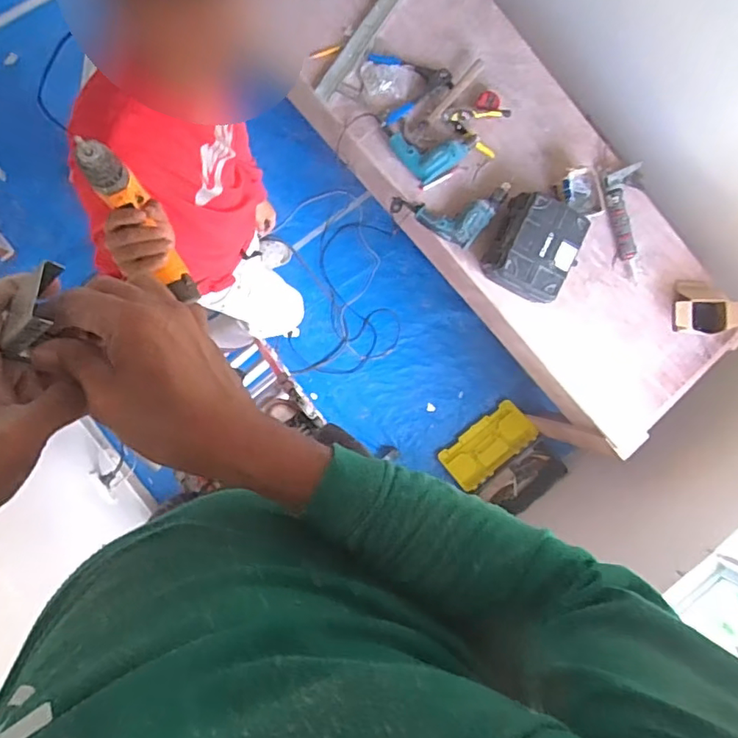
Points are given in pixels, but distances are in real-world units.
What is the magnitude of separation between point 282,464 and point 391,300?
75.53 inches

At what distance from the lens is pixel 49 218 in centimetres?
208.8

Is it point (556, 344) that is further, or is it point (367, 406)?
point (367, 406)

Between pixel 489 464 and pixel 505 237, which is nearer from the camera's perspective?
pixel 505 237

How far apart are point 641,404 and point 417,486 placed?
1587 mm

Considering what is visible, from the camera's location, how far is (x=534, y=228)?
1517mm

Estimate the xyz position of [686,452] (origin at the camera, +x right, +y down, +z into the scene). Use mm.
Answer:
(908, 239, 1591)

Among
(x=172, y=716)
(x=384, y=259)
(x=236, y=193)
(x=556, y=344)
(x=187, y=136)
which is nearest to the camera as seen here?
(x=172, y=716)

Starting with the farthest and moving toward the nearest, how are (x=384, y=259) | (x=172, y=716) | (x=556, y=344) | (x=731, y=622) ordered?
(x=384, y=259), (x=556, y=344), (x=731, y=622), (x=172, y=716)

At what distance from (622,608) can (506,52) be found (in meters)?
1.650

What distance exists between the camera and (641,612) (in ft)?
0.950

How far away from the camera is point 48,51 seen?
2031mm

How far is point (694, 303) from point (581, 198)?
0.458 meters

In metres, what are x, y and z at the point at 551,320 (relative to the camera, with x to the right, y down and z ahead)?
(0.550, -0.145, 1.672)

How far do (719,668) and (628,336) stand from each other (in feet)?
5.189

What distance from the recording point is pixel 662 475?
5.287 feet

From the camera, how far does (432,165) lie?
61.58 inches

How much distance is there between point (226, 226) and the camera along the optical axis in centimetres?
112.7

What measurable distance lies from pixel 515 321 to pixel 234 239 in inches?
34.94

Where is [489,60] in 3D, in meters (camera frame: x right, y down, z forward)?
(0.344, -0.878, 1.582)

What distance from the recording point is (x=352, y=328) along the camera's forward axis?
7.327 ft

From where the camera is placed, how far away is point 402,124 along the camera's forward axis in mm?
1556

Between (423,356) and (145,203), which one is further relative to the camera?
(423,356)
